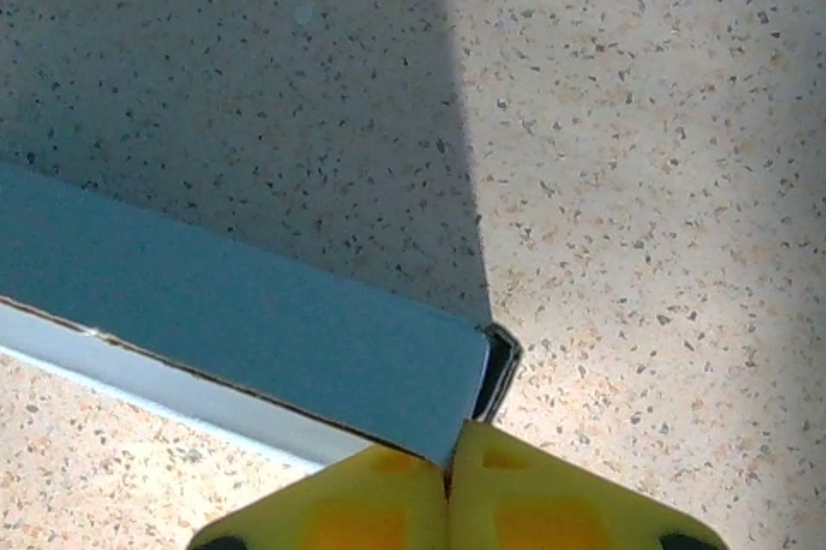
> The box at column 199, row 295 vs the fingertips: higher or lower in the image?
Higher.
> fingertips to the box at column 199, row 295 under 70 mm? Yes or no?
Yes.
